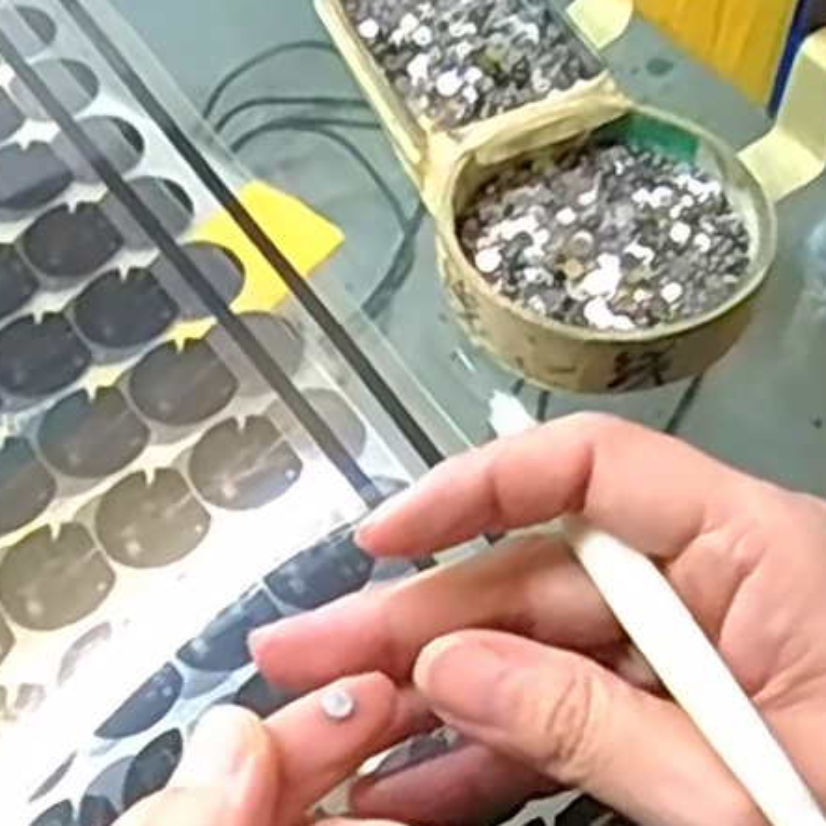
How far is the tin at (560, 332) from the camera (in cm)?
32.2
